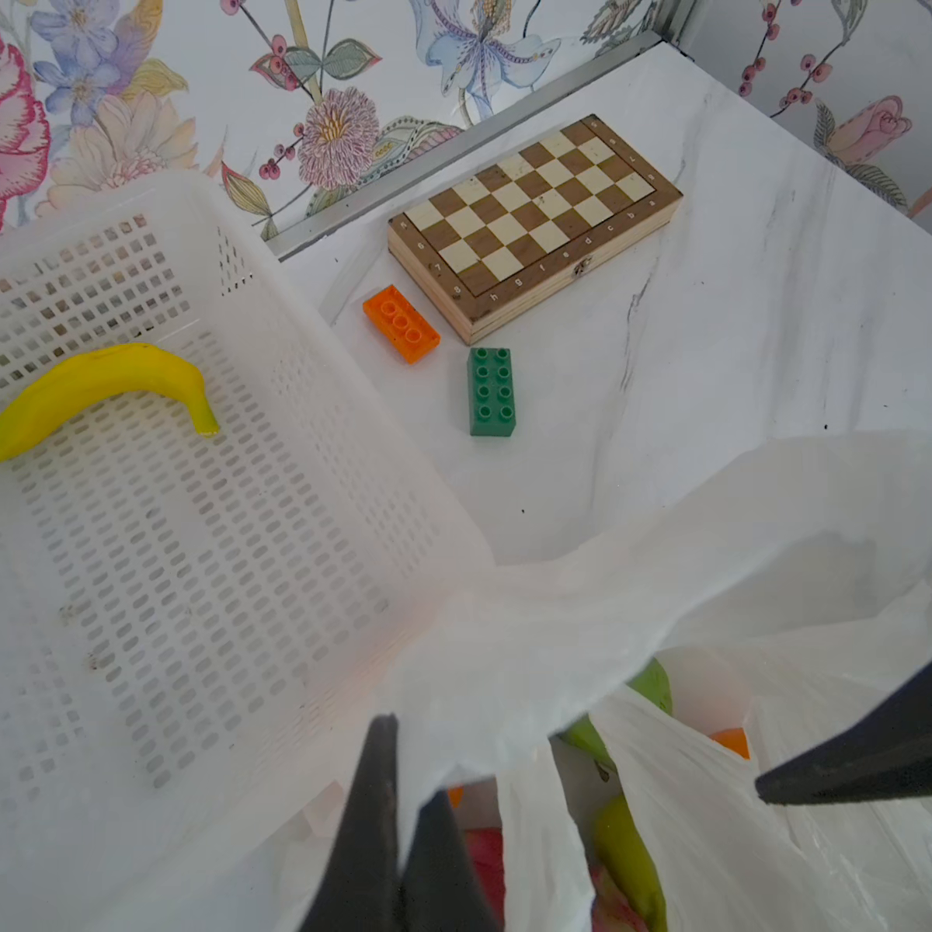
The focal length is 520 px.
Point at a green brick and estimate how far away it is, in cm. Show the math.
Pixel: (492, 391)
Opposite edges: (491, 347), (493, 436)
Span in the image = sqrt((493 - 491)^2 + (436 - 347)^2) = 89 px
True span: about 6.8 cm
Distance = focal length * true span / span in the image = 520 * 6.8 / 89 = 39.7 cm
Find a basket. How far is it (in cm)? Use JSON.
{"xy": [184, 614], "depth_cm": 34.2}
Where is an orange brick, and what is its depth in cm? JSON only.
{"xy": [399, 323], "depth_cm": 43.1}
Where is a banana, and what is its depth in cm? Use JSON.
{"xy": [95, 391], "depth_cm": 38.0}
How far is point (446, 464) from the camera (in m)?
0.395
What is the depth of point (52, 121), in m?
0.334
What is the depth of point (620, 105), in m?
0.556
